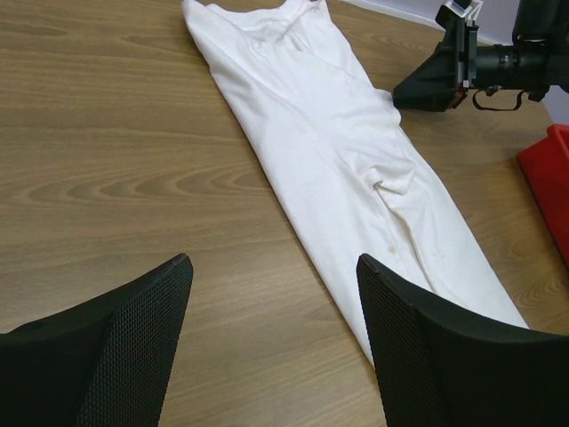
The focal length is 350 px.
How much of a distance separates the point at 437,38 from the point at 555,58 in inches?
11.31

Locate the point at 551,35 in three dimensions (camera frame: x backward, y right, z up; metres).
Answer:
(-0.426, 0.327, 0.225)

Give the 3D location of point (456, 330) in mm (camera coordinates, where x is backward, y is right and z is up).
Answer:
(-69, 34, -23)

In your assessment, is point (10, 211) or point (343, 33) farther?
point (343, 33)

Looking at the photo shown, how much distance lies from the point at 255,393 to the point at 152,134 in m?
0.251

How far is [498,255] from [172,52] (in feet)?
1.668

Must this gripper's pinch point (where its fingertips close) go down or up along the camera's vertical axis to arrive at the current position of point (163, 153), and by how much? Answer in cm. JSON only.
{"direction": "up", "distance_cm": 7.9}

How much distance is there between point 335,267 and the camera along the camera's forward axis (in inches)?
14.12

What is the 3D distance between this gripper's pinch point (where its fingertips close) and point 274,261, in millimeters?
191

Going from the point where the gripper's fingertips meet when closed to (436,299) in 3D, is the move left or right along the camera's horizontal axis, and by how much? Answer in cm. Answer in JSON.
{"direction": "right", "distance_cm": 4.7}

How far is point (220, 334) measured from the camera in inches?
11.54

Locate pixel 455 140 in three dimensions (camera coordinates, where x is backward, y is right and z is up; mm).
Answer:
(-561, 274, 125)

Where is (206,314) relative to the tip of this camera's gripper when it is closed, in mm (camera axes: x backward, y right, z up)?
(-145, -61, -63)

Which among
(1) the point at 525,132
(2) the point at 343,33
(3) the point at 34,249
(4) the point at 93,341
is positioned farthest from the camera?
(1) the point at 525,132

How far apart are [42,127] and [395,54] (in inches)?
20.34

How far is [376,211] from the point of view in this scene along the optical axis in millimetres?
408

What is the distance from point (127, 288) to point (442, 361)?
3.42 inches

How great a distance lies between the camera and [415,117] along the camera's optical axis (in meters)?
0.533

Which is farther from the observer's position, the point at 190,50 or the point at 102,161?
the point at 190,50

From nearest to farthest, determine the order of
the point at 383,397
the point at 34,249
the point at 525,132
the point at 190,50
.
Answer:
the point at 383,397 < the point at 34,249 < the point at 190,50 < the point at 525,132

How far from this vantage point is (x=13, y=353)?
0.054 meters

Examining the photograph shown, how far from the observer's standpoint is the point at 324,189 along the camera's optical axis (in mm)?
384

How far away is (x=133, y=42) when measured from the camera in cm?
35.7

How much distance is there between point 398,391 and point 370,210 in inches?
12.66

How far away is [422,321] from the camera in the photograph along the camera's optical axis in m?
0.079

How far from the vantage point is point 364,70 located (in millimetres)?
505

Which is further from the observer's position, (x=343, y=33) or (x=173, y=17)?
(x=343, y=33)
